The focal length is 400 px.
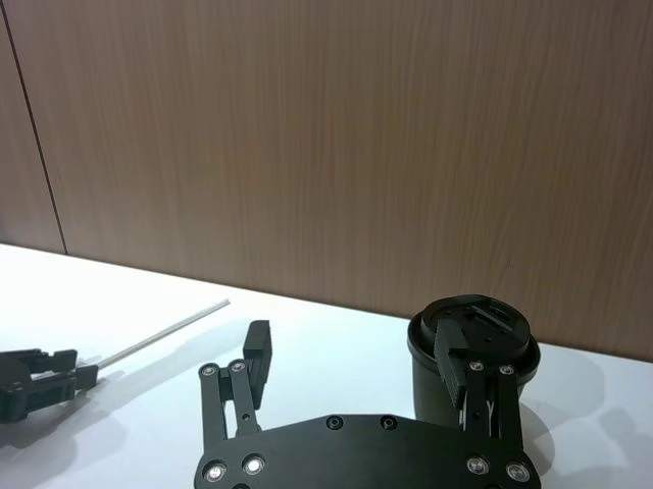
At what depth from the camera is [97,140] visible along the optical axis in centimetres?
52.9

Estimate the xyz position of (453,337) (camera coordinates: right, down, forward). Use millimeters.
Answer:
(51, 38, 163)

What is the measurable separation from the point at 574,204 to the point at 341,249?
0.24 m

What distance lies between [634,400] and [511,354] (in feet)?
0.70

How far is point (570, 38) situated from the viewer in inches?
12.99

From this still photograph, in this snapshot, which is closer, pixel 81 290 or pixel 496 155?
pixel 496 155

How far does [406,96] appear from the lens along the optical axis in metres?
0.39

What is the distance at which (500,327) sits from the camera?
0.893 feet

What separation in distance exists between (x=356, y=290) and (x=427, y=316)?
0.694ft

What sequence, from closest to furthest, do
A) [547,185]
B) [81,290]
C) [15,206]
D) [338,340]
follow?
1. [547,185]
2. [338,340]
3. [81,290]
4. [15,206]

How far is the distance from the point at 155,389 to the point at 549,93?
445 millimetres

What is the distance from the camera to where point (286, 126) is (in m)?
0.44

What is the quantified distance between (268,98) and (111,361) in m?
0.32

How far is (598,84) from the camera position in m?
0.34

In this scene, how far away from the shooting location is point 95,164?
547 mm

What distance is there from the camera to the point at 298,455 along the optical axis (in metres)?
0.11

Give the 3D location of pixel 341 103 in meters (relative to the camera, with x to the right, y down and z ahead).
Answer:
(0.013, -0.145, 0.411)

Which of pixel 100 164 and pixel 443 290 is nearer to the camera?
pixel 443 290

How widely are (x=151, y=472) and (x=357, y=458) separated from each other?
0.843 ft

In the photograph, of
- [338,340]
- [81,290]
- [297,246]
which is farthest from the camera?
[81,290]

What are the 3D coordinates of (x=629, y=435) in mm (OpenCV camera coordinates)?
(249, 158, 329)

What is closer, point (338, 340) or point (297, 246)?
point (338, 340)

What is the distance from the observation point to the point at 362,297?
0.49 m
